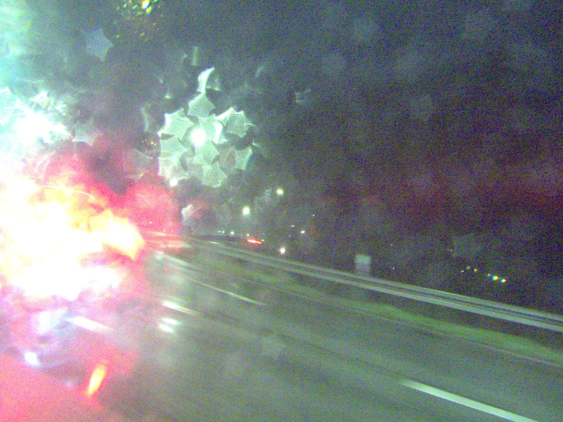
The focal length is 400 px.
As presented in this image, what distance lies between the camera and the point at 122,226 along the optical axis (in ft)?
17.2

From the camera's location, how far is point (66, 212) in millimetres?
4725

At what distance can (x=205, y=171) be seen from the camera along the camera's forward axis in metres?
42.1

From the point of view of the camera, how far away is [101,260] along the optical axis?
4986 mm

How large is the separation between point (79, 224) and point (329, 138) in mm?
14633

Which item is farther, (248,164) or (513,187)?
(248,164)

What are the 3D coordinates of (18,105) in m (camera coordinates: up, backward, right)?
(4.27, -16.26, -11.06)

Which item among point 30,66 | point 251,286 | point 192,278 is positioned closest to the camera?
point 30,66

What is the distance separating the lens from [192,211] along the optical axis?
33136 millimetres

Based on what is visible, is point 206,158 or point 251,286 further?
point 206,158

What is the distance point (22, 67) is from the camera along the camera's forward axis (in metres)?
3.12

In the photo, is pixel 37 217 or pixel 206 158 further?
pixel 206 158

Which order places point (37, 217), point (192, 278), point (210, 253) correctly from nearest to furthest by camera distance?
point (37, 217) < point (192, 278) < point (210, 253)

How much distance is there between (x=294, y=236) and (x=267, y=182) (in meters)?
8.81

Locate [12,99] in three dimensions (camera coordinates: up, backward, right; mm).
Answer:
(4472, -16089, -11195)

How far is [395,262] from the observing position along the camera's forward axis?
672 inches

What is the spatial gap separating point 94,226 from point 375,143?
16.6 metres

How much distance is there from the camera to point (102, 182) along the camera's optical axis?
4.99m

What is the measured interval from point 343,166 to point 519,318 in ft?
40.0

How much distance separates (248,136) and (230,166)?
7521 mm

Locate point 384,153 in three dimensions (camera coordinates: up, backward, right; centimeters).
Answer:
(281, -2077, 526)

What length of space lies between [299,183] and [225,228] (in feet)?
59.9

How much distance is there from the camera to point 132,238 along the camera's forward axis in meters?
5.50
